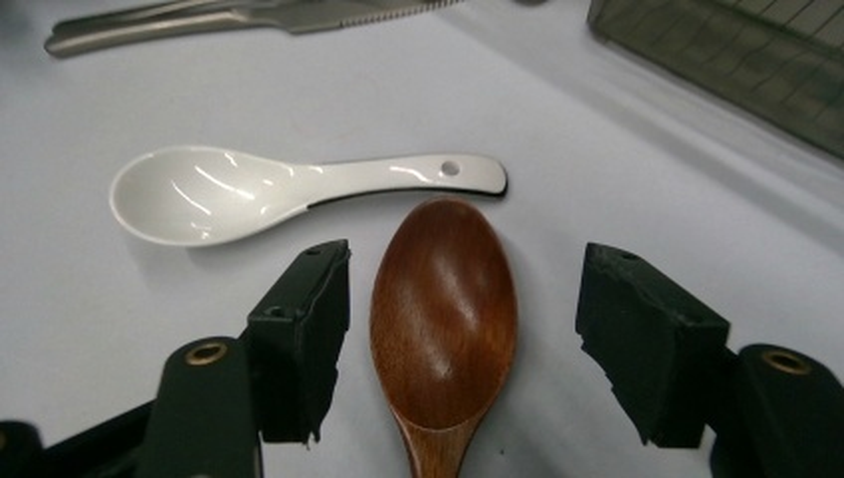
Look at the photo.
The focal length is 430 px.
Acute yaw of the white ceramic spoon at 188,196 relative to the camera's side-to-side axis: 1 degree
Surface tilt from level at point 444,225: 18 degrees
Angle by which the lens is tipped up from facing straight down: 31 degrees
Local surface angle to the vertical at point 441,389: 86 degrees
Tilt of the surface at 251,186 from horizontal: 2 degrees
